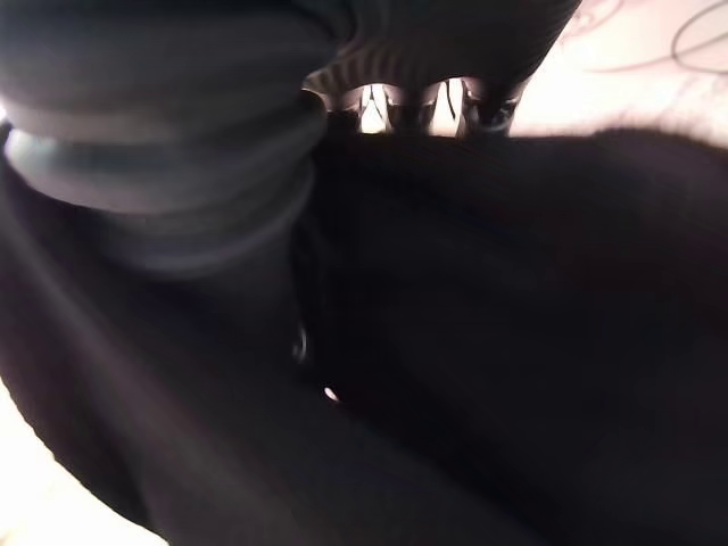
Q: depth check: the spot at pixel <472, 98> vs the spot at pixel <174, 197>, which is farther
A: the spot at pixel <472, 98>
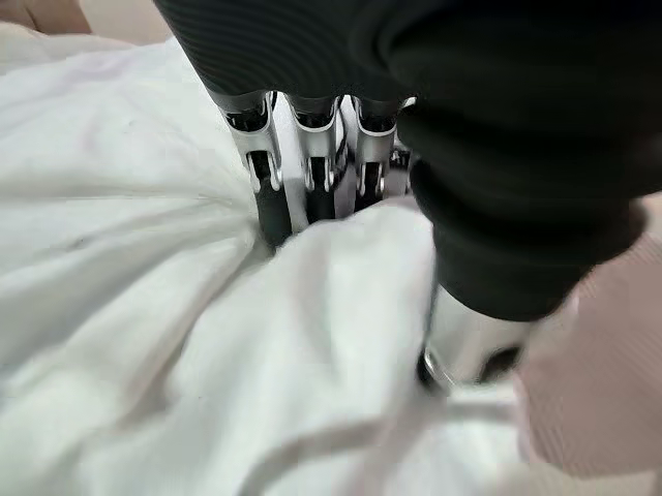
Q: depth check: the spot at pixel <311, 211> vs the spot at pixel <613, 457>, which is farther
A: the spot at pixel <311, 211>
